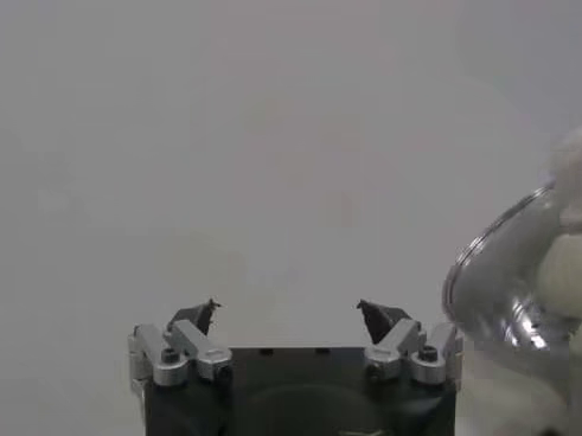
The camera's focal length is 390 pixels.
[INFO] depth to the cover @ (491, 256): 35.0cm.
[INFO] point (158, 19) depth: 52.5cm.
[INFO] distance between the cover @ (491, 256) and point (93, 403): 50.9cm.
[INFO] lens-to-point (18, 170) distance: 49.3cm.
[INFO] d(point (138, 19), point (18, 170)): 25.8cm.
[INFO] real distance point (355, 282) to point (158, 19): 45.3cm.
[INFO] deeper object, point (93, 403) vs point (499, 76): Point (499, 76).
